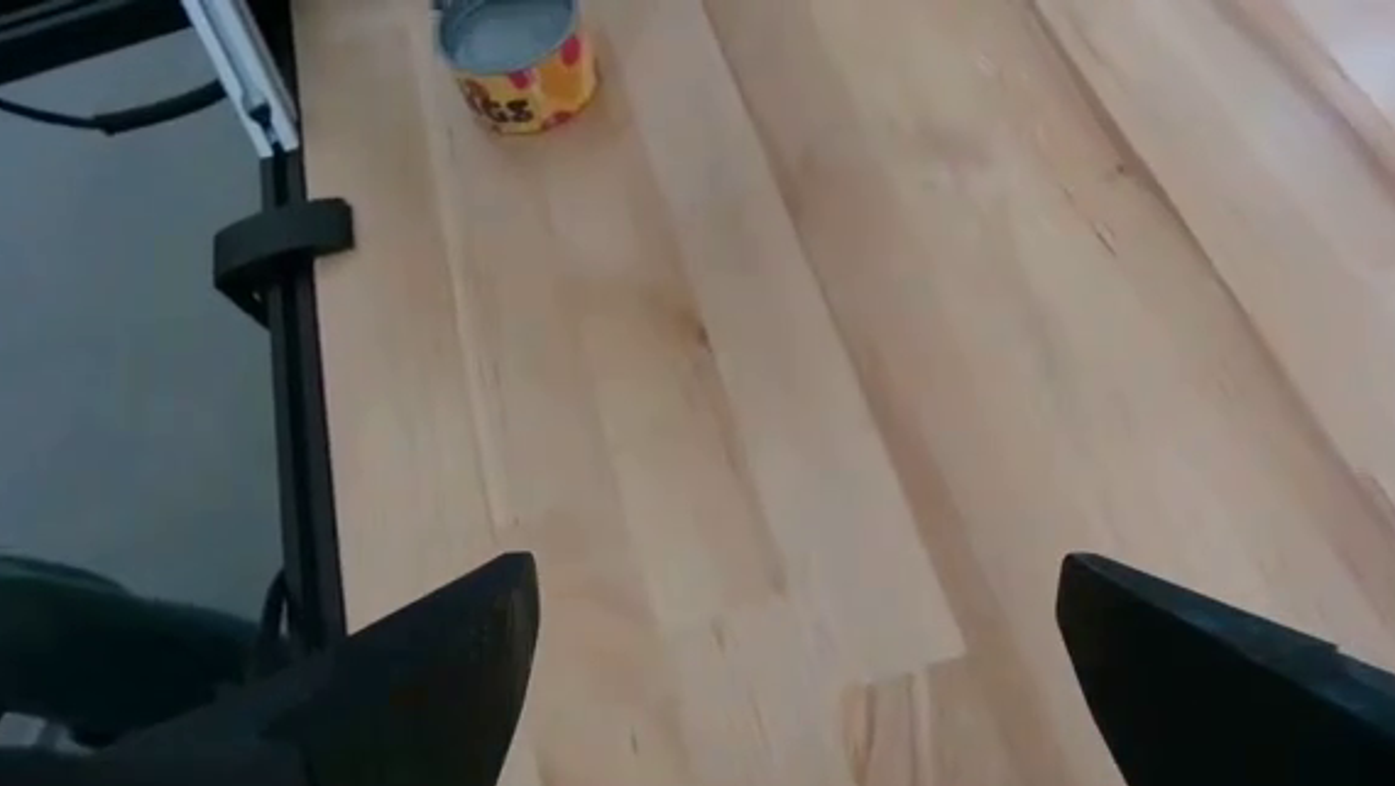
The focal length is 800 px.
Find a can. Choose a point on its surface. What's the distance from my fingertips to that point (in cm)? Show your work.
Where the fingertips would meet: at (813, 584), depth ≈ 10.9 cm
Can: at (510, 40), depth ≈ 35.2 cm
Ahead = object depth - fingertip depth = 35.2 - 10.9 = 24.3 cm
Right of the fingertips ≈ -11.0 cm
Down from the fingertips ≈ -19.9 cm
Total distance = √(ahead² + right² + down²) = √(24.3² + (-11.0)² + (-19.9)²) = 33.3 cm
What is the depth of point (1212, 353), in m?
0.28
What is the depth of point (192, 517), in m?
0.30
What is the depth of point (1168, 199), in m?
0.30
